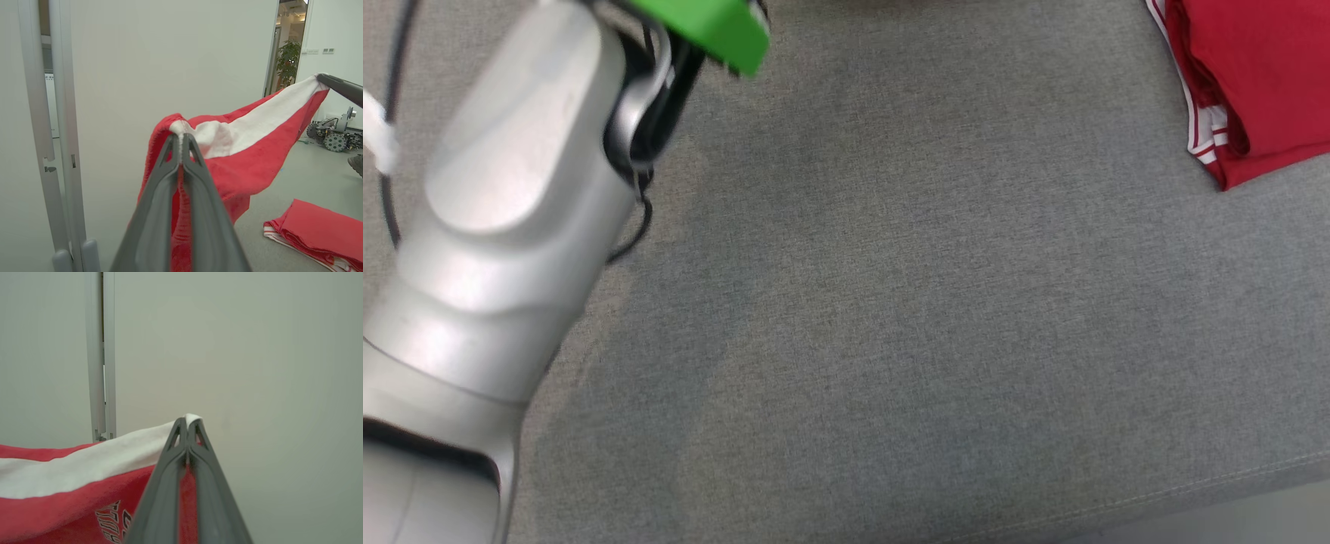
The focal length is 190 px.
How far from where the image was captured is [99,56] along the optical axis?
0.413 meters

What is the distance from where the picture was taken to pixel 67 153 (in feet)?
1.408

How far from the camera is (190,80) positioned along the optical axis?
2.036 ft

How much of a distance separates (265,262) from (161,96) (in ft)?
1.542

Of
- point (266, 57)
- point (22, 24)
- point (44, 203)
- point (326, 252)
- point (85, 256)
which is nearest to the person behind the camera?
point (22, 24)

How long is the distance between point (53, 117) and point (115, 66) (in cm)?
18.6

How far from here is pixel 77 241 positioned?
51.0 centimetres

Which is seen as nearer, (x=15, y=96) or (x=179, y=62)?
(x=15, y=96)

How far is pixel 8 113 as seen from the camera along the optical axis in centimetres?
33.4

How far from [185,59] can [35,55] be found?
15.75 inches

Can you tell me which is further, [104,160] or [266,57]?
[266,57]

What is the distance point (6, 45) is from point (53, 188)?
321 mm

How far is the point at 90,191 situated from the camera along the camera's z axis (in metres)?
0.489

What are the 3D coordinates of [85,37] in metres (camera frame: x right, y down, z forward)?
(-0.210, -0.217, 0.383)

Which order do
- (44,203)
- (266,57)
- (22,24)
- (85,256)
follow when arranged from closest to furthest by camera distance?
(22,24), (44,203), (85,256), (266,57)

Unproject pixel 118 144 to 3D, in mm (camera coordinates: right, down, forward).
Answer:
(-175, 24, 505)

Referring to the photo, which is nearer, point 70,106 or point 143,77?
point 70,106

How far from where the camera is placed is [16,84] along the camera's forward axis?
1.084 feet

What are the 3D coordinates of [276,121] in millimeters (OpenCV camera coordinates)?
(129, -21, 254)

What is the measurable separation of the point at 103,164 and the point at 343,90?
1.699 feet

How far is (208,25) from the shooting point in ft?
2.003

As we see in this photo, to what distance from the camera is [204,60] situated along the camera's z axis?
64.4 centimetres

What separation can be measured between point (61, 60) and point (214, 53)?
1.633 ft
